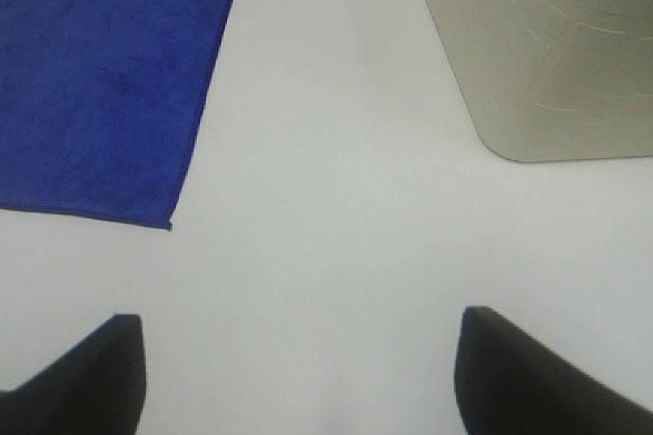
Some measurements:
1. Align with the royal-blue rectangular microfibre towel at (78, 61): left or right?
left
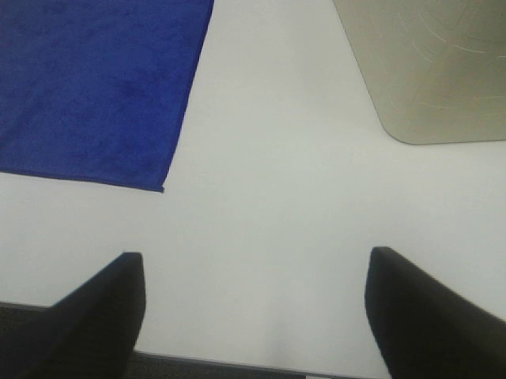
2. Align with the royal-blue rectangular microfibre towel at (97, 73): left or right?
left
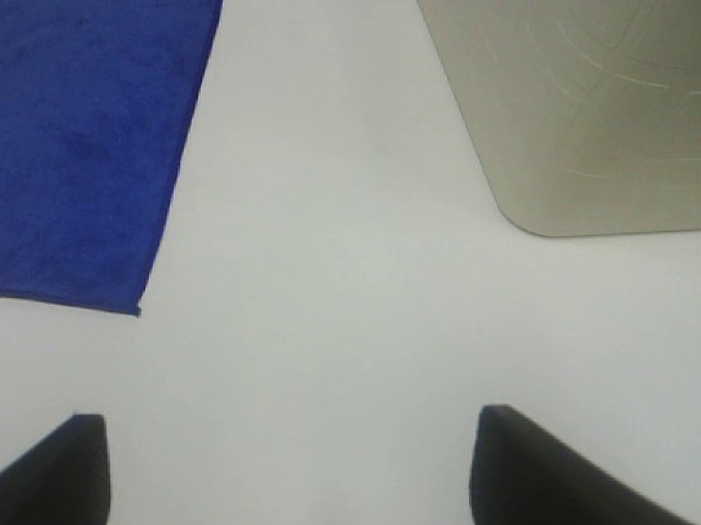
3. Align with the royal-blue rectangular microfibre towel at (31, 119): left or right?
left
